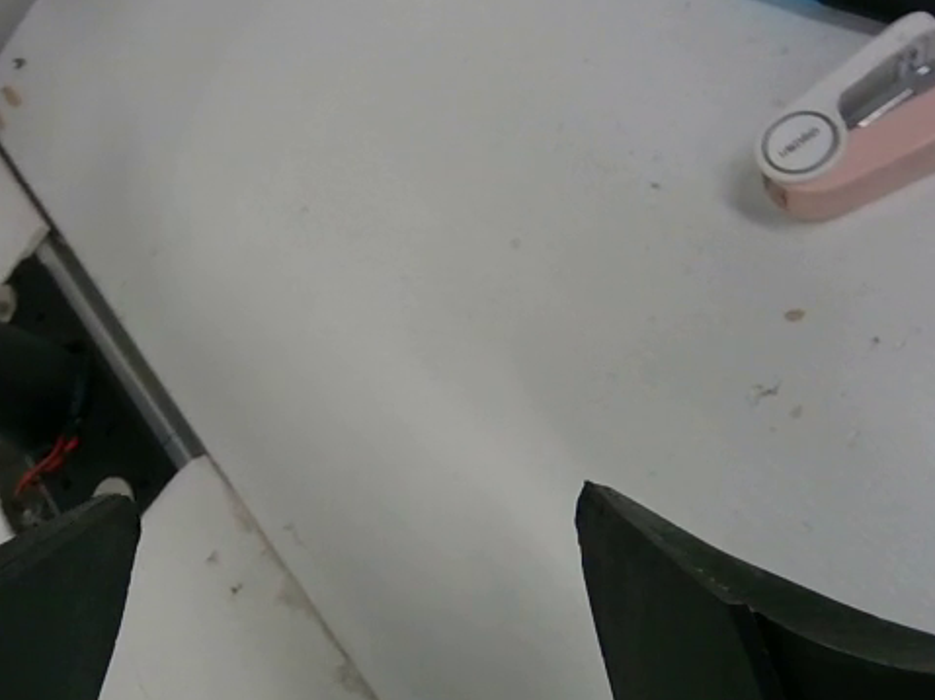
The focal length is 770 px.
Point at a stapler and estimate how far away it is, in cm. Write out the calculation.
Location: (889, 119)
Edges: (836, 71), (919, 177)
Size in the image = sqrt((919 - 836)^2 + (177 - 71)^2) = 135 px
Real size: about 4.2 cm
Distance = focal length * real size / size in the image = 770 * 4.2 / 135 = 24.0 cm
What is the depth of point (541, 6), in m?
0.326
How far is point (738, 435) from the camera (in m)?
0.254
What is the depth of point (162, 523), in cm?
37.5
